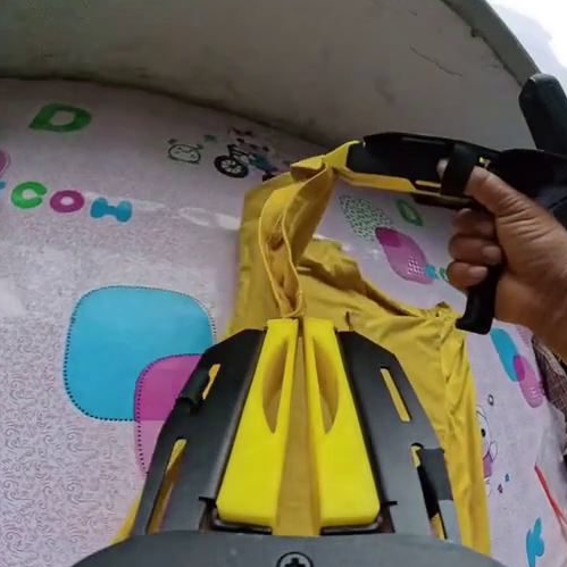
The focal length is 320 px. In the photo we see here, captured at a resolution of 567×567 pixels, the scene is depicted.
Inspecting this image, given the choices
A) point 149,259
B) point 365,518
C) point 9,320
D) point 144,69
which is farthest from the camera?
point 144,69

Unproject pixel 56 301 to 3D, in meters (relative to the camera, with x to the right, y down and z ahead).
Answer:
(-0.238, 0.012, 0.286)

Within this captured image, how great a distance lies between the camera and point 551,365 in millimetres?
666

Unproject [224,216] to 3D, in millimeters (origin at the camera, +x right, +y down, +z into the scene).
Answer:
(-87, -101, 469)

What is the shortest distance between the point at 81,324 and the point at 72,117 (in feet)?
1.395

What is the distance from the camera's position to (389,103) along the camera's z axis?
70.4 centimetres

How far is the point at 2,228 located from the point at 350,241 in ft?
1.784

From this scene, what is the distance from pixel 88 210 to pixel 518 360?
0.955 metres

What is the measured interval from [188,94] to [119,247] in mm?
475

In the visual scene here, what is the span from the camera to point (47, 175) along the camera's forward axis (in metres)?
0.371

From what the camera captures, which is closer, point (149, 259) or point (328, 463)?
point (328, 463)

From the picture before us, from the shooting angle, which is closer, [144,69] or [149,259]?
[149,259]

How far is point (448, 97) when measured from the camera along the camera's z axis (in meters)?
0.678

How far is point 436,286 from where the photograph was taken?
25.31 inches

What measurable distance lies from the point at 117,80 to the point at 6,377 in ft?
2.130

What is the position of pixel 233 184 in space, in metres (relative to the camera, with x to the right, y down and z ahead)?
(-0.083, -0.168, 0.526)

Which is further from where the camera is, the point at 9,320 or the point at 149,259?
the point at 149,259

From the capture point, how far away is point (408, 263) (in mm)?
640

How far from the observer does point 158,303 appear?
341 millimetres

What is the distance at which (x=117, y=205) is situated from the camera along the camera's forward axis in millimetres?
396

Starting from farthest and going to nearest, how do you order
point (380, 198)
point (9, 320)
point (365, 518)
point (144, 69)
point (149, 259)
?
point (380, 198), point (144, 69), point (149, 259), point (9, 320), point (365, 518)

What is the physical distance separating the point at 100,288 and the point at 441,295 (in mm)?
621

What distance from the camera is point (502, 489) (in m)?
0.410
